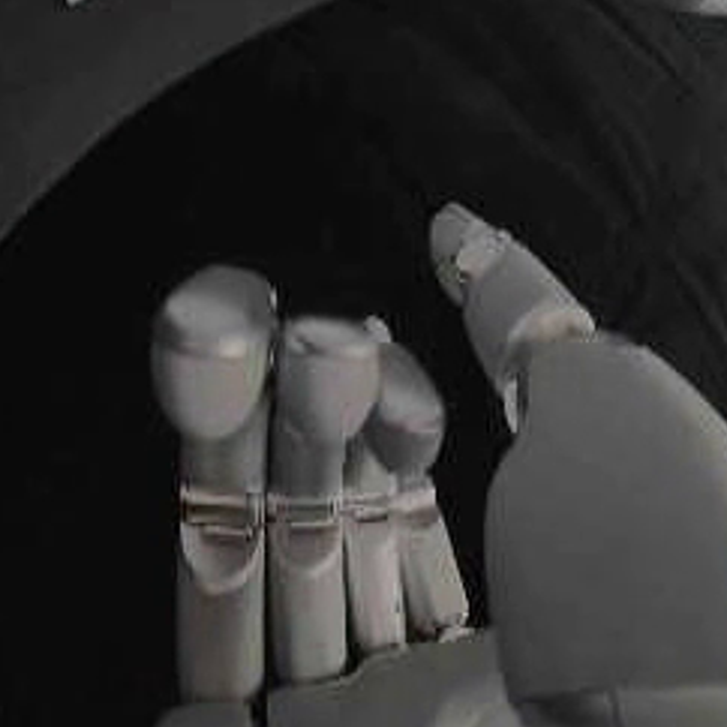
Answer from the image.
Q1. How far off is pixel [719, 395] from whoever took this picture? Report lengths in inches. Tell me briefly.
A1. From where the picture was taken, pixel [719, 395] is about 30.1 inches away.

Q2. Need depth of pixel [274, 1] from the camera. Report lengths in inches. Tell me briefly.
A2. The z-distance from the camera to pixel [274, 1] is 8.2 inches.

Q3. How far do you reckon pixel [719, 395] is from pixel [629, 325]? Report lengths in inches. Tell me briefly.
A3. Pixel [719, 395] and pixel [629, 325] sit about 14.1 inches from each other.

